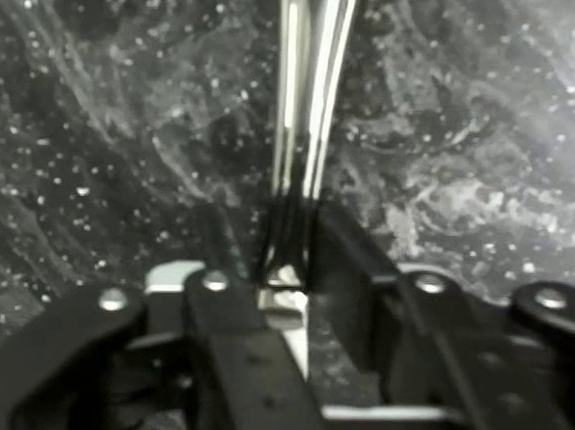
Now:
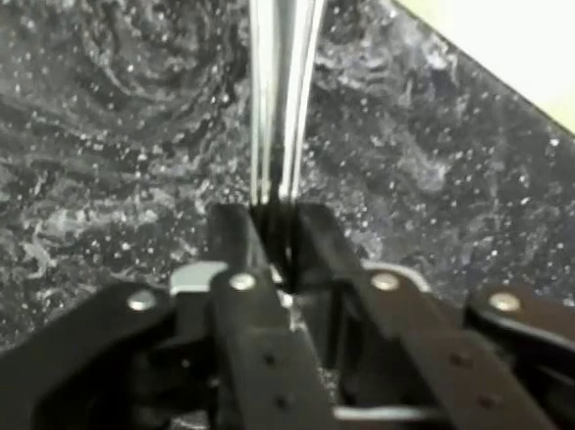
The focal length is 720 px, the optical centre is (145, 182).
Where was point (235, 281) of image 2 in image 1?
on the gripper
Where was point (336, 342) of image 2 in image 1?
on the gripper
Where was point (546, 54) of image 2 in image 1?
out of view
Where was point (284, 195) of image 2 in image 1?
moved
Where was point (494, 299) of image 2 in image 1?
on the gripper
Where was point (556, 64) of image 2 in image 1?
out of view
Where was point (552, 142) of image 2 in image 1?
out of view
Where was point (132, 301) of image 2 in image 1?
on the gripper
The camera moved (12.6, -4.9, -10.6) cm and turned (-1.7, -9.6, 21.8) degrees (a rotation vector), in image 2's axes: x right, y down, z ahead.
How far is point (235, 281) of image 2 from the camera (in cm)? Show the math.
In image 1: it moves with the camera, so can't triangulate
Depth by eye ~ 12.8 cm
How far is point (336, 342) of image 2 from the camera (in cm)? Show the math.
In image 1: it moves with the camera, so can't triangulate
Depth by eye ~ 14.0 cm
